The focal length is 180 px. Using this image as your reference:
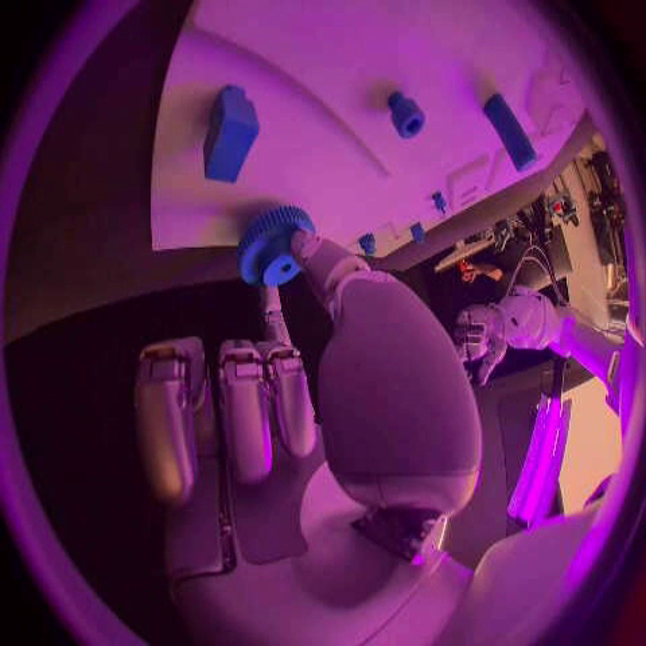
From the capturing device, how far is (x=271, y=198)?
4.34 inches

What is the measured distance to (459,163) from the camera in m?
0.117

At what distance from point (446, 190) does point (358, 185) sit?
13.5 centimetres

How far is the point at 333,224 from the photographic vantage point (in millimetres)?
176

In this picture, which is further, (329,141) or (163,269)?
(163,269)

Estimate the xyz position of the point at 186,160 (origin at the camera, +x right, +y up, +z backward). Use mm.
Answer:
(-62, 62, -60)

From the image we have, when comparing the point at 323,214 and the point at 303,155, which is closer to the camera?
the point at 303,155

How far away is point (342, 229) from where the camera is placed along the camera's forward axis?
0.634 ft

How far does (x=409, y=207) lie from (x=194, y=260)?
0.788 ft

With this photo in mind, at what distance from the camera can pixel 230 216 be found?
10.9 centimetres

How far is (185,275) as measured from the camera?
0.485ft

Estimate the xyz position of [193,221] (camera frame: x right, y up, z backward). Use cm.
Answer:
(-8.2, 5.4, -9.7)

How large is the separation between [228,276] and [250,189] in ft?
0.375

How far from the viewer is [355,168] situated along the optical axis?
10.9cm

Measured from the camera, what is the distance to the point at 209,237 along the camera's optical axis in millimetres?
119

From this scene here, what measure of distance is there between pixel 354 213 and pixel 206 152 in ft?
0.490
